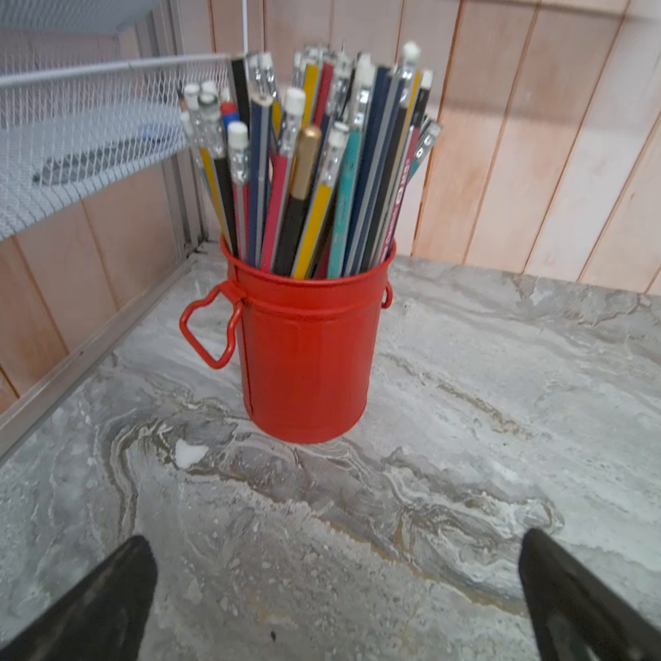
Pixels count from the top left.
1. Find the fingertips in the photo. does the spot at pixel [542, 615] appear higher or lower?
Lower.
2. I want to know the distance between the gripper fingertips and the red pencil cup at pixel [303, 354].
About 111 mm.
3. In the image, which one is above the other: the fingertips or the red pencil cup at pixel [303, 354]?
The red pencil cup at pixel [303, 354].
